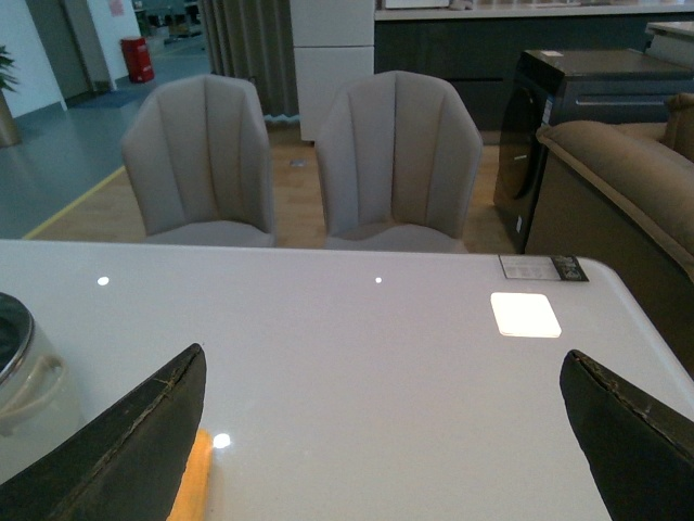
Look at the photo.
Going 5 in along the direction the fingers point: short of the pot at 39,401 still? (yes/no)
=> Yes
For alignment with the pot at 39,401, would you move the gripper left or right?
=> Left
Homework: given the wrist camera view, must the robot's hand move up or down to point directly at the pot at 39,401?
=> Down
